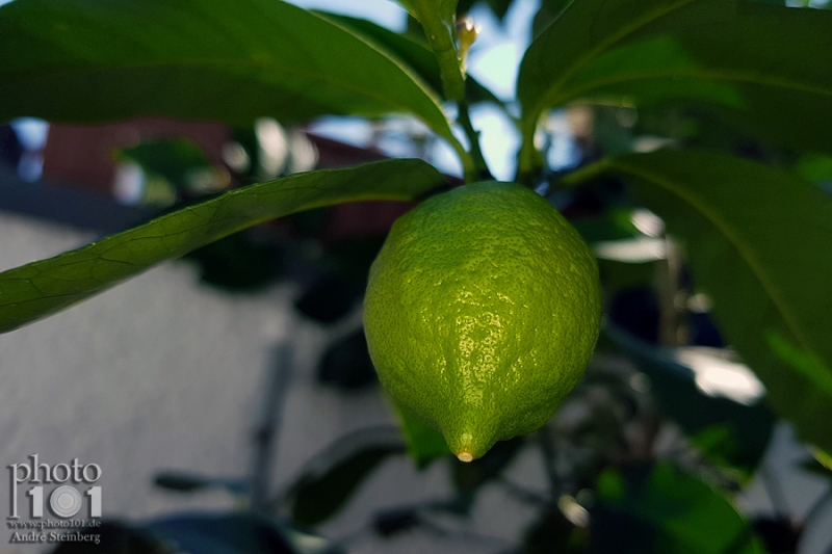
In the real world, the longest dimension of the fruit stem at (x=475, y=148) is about 0.9 inches.
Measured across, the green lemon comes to 2.0 inches.
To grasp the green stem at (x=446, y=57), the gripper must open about 0.2 inches.
